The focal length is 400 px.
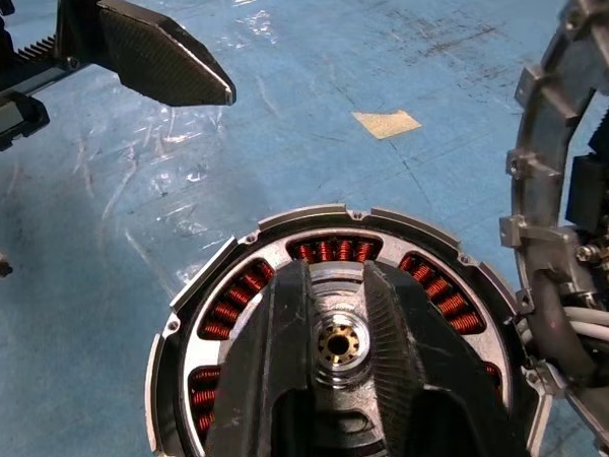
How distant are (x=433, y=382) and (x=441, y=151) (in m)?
0.15

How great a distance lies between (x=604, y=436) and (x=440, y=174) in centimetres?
11.9

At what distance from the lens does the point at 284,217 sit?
4.58 inches

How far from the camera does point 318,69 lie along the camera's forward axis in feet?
0.82

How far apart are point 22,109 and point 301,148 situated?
0.385ft

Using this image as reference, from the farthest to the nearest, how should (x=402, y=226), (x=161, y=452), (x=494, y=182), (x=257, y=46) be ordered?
1. (x=257, y=46)
2. (x=494, y=182)
3. (x=402, y=226)
4. (x=161, y=452)

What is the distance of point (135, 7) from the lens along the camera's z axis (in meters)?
0.12

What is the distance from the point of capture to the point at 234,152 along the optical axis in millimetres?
205

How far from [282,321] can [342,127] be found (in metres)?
0.15

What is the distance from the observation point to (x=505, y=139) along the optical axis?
191 millimetres

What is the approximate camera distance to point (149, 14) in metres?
0.12

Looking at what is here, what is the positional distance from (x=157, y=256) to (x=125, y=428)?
66 millimetres

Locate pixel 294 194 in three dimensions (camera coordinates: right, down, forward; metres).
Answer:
(-0.004, -0.015, 0.181)

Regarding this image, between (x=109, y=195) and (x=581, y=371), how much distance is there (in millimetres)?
194

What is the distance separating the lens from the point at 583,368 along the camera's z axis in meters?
0.08

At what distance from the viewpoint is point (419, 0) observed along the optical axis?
0.30 m

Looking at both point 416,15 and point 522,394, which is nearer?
point 522,394

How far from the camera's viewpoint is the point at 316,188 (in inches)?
7.19

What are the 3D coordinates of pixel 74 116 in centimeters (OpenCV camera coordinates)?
(-14.3, -7.0, 24.4)

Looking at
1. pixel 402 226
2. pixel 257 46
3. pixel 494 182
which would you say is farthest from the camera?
pixel 257 46

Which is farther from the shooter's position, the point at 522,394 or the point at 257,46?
the point at 257,46

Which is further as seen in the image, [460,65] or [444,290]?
[460,65]

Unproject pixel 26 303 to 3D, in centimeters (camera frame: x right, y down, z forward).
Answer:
(-11.3, 3.0, 15.8)
